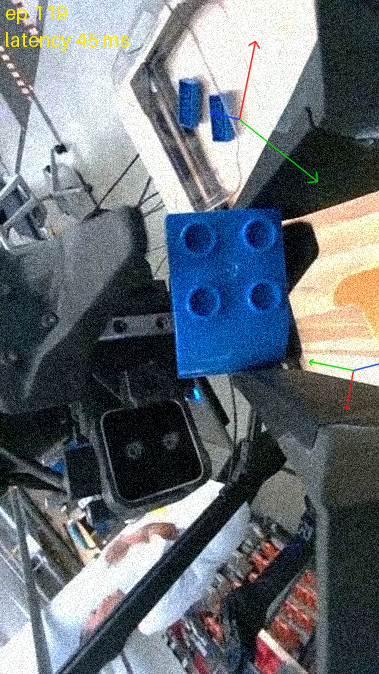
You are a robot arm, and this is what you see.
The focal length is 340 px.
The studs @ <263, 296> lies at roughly 9.3 centimetres from the camera.
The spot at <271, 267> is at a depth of 9.2 centimetres.
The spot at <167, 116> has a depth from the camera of 60.8 centimetres.
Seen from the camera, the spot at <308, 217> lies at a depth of 52.6 centimetres.
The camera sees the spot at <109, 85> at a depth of 194.2 centimetres.
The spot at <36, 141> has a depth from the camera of 299.2 centimetres.
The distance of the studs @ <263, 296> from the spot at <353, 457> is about 5.2 centimetres.
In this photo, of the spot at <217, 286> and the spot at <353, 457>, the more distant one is the spot at <217, 286>.
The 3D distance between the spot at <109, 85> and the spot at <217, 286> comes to 237.7 centimetres.
